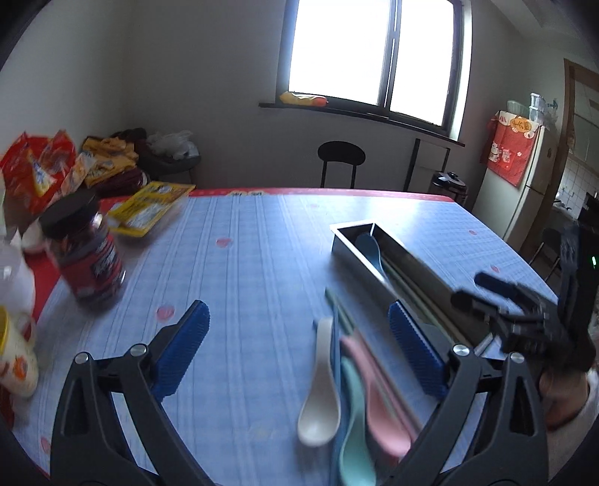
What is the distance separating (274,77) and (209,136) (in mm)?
458

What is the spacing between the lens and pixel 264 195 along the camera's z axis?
532 millimetres

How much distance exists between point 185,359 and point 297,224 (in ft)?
1.211

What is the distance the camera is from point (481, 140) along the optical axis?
1.377m

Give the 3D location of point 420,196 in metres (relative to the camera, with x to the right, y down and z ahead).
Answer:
(0.389, -0.140, 0.662)

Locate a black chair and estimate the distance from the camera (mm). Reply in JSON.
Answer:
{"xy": [340, 157], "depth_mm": 1111}

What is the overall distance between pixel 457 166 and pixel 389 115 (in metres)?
0.756

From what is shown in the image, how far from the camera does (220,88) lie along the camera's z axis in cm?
93.1

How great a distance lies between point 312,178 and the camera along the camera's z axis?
1.318 metres

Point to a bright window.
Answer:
[374, 49]

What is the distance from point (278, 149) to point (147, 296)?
109.3cm

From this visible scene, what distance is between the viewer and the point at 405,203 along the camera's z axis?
592 millimetres

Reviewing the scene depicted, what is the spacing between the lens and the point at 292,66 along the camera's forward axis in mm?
1036

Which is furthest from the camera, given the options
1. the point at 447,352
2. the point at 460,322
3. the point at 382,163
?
the point at 382,163

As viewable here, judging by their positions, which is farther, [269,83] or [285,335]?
[269,83]

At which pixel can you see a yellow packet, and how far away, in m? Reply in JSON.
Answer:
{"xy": [150, 206], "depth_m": 0.363}

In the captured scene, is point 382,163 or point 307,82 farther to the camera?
point 382,163

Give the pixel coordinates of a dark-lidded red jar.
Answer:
(84, 250)

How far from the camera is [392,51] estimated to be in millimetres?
1037

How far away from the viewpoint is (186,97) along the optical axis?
0.903m

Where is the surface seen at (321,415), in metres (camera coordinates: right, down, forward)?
(0.019, 0.148, 0.153)
